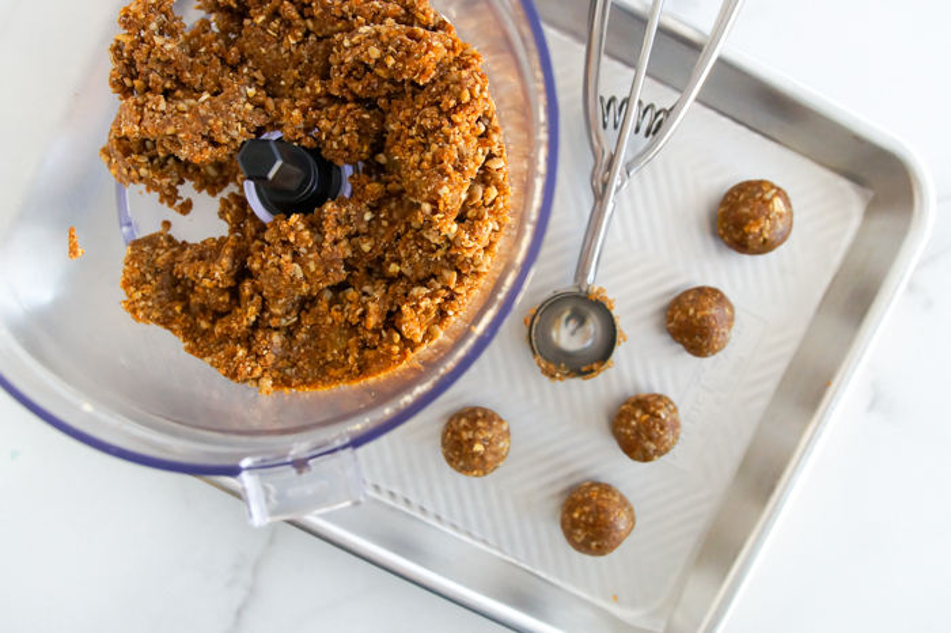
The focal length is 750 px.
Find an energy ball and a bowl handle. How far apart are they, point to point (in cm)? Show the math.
Energy ball: pixel (754, 218), depth ≈ 33.6 cm
Bowl handle: pixel (302, 486), depth ≈ 28.1 cm
Gap in the image plane ≈ 21.9 cm
Depth gap = 33.6 − 28.1 = 5.5 cm
Total distance = √(gap in the image plane² + depth gap²) = √(21.9² + 5.5²) = 22.6 cm
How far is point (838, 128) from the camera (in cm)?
33.9
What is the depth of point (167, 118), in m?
0.245
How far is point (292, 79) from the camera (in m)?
0.249
